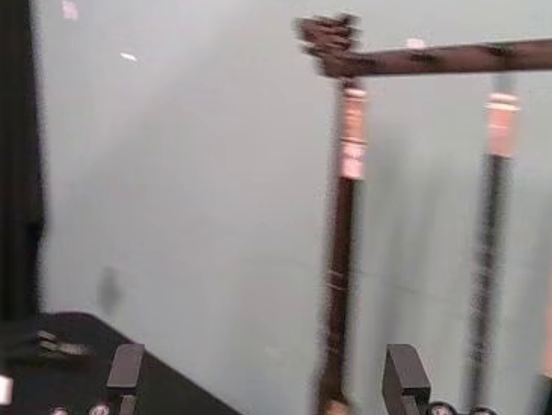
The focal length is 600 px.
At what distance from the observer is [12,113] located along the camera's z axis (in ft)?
3.01

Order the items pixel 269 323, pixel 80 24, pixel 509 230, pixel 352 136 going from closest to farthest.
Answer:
1. pixel 352 136
2. pixel 509 230
3. pixel 269 323
4. pixel 80 24

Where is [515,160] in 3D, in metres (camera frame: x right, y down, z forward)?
(0.152, -0.030, 0.386)

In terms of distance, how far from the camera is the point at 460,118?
41.1cm

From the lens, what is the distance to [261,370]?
57.5 cm

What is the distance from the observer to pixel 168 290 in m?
0.68

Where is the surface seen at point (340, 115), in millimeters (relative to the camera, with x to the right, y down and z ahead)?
(37, -53, 345)

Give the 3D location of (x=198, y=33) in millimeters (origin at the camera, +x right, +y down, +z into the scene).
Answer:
(-82, -184, 616)

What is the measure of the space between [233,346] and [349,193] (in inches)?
12.17

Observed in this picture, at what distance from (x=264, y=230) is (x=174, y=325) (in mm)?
193

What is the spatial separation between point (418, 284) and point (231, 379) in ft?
0.82

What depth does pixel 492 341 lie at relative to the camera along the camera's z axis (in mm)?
405

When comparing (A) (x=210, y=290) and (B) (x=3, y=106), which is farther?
(B) (x=3, y=106)

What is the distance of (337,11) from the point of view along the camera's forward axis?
485mm

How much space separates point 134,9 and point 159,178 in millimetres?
210

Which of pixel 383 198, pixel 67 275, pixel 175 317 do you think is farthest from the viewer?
pixel 67 275

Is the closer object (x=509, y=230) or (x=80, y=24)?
(x=509, y=230)

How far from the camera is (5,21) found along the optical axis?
89.1cm

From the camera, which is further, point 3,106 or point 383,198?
point 3,106

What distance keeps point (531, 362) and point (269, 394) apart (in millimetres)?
257

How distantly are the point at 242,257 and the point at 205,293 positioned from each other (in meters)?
0.07

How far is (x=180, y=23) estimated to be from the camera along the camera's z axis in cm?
63.6

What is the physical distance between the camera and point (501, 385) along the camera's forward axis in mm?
403
